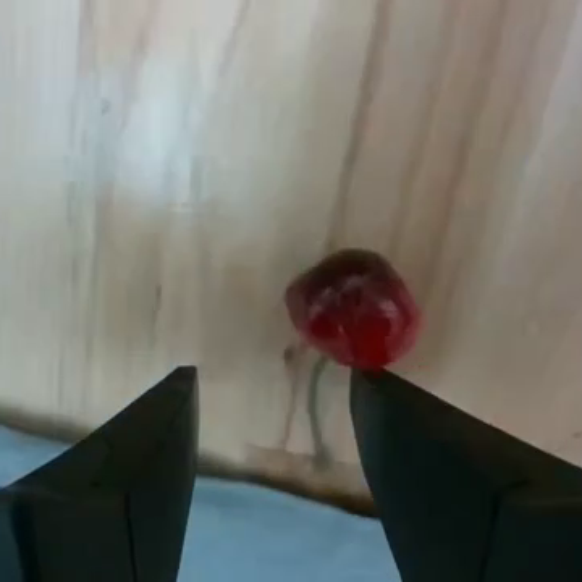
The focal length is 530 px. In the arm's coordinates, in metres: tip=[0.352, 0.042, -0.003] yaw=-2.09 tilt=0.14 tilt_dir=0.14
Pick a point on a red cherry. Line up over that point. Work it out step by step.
Red cherry: pixel (353, 309)
Spot straight below the gripper: (272, 375)
Gap right in the picture ≈ 0.015 m
Gap up in the picture ≈ 0.018 m
Picture right, in the arm's axes = (cos(yaw), sin(yaw)) = (cos(-2.09), sin(-2.09)) = (-0.496, -0.868)
Picture up, in the arm's axes = (-sin(yaw), cos(yaw)) = (0.868, -0.496)
Move = gap right × picture right + gap up × picture up = 0.015 × (-0.496, -0.868) + 0.018 × (0.868, -0.496) = (0.008, -0.022) m
New position = tip + move = (0.352, 0.042) + (0.008, -0.022) = (0.360, 0.020) m
Length of the move = √(0.008² + (-0.022)²) = 0.023 m
Already lined up (within 0.02 m)? 0.023 ≥ 0.02, so no
